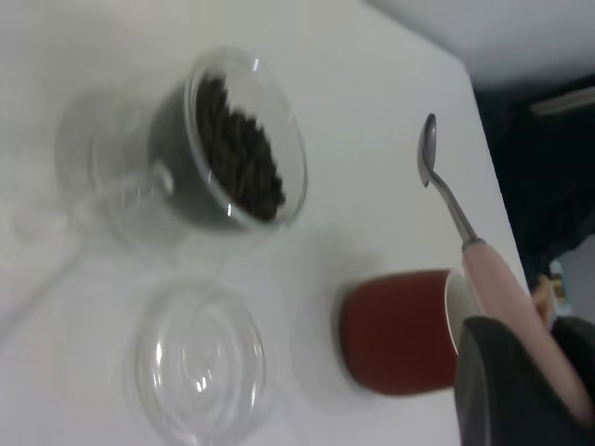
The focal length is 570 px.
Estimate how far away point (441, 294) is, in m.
0.39
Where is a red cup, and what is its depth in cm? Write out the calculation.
Position in the image: (402, 320)
Edges: (402, 274), (418, 392)
Span in pixels = sqrt((418 - 402)**2 + (392 - 274)**2) = 119 px
Actual span ~ 8.5 cm
Distance = focal length * actual span / span in pixels = 570 * 8.5 / 119 = 40.7 cm
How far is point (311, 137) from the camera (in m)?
0.48
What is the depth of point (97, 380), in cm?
26.8
